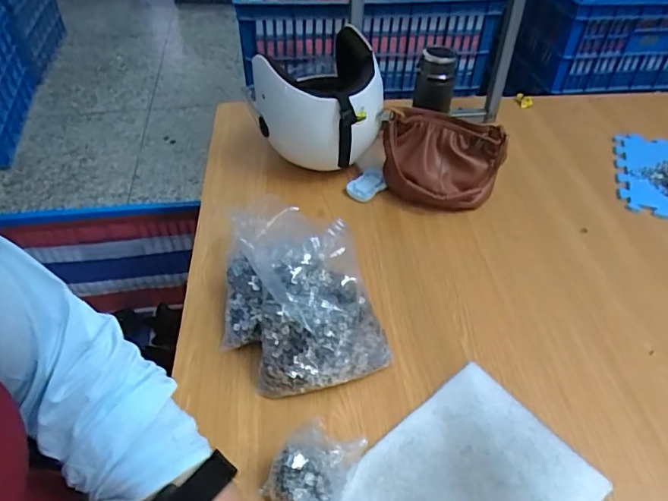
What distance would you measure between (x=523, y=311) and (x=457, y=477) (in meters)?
0.293

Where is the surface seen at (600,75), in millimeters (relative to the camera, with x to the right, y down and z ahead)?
(865, -569, 1594)

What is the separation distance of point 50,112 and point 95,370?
2487 mm

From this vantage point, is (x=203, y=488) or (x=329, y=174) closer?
(x=203, y=488)

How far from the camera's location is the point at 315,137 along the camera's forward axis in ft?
2.926

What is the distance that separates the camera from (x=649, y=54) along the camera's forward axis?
5.052 ft

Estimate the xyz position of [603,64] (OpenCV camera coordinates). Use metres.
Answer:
(0.859, -0.595, 1.566)

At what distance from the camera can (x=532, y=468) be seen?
1.892 feet

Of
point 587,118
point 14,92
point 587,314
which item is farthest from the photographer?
point 14,92

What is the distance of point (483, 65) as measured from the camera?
157.1 centimetres

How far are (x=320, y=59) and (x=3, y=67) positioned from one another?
5.068 feet

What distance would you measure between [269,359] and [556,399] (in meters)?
0.385

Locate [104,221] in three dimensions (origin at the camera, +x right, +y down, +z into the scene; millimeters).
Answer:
(-654, -83, 1397)

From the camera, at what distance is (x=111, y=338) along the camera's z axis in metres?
0.330

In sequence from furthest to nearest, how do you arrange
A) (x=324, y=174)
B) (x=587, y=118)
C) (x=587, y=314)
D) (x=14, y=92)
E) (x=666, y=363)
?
(x=14, y=92), (x=587, y=118), (x=324, y=174), (x=587, y=314), (x=666, y=363)

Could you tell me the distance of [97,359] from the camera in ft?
1.019

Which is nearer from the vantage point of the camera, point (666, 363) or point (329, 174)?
point (666, 363)

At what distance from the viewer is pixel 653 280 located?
79.5cm

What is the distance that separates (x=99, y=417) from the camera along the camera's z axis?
11.97 inches

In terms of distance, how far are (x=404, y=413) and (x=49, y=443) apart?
1.385 ft

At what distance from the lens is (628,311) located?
751 mm

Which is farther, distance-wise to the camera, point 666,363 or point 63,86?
point 63,86

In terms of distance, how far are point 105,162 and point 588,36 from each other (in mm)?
1859
